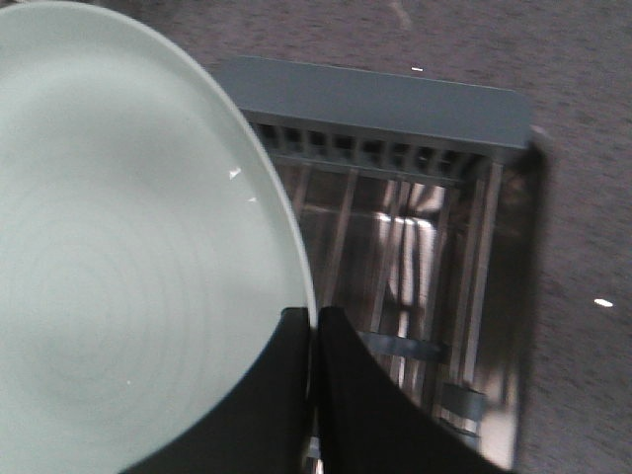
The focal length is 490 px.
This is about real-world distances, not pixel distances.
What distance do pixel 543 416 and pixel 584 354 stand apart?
1.54 inches

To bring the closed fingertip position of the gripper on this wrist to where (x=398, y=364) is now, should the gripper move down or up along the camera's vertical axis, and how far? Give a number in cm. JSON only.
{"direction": "down", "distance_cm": 5.0}

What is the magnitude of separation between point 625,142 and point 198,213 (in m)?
0.26

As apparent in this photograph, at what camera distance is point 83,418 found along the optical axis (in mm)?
158

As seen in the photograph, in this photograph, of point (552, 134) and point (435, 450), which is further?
point (552, 134)

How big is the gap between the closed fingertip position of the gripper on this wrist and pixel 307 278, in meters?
0.02

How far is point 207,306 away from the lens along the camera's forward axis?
0.488ft

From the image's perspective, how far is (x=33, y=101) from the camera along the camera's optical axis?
0.16m

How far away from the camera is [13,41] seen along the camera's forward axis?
0.488 ft

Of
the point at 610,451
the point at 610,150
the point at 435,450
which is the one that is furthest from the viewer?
the point at 610,150

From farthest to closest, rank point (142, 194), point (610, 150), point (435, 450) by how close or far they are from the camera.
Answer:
point (610, 150), point (142, 194), point (435, 450)

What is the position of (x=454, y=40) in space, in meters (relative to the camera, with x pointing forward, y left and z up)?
(0.308, -0.086, 0.116)

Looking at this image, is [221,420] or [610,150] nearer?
[221,420]

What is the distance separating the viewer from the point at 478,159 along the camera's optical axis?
0.28 m

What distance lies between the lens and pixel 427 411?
0.875 feet

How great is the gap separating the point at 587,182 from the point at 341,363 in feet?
0.81

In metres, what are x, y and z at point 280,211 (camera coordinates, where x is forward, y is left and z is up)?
(0.140, 0.011, 0.003)

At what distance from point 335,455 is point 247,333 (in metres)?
0.08

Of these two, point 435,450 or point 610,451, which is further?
point 610,451

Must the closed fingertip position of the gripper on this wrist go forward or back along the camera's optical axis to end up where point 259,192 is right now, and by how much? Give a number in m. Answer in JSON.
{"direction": "forward", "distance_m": 0.024}

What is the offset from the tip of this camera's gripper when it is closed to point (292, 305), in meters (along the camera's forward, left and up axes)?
(0.019, 0.007, 0.006)

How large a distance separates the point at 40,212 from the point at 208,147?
63 millimetres

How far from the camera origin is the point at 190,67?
0.456 feet

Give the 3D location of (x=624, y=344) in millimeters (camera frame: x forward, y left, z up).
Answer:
(256, -160, -63)

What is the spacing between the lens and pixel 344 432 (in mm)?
67

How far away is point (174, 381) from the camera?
150 millimetres

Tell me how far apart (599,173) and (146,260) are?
25.3 centimetres
